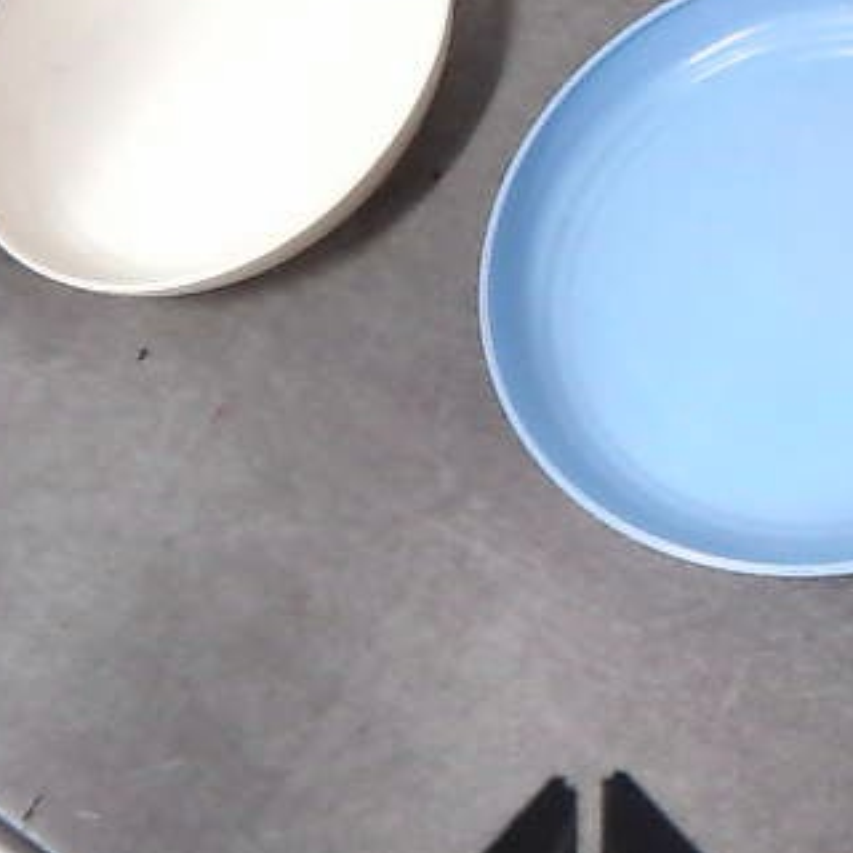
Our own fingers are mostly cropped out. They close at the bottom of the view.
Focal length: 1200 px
Operator: Compute the up-down displacement of the blue plate seen at (843, 243) from the gripper's pointing axis in the gripper's own frame.
Robot: Up: 2.1 cm
Operator: Compute the up-down displacement of the white plate seen at (203, 65) from the gripper's pointing axis in the gripper's own frame.
Robot: Up: 7.0 cm
Operator: In order to align with the blue plate seen at (843, 243), should the arm translate left or right?
Robot: Right
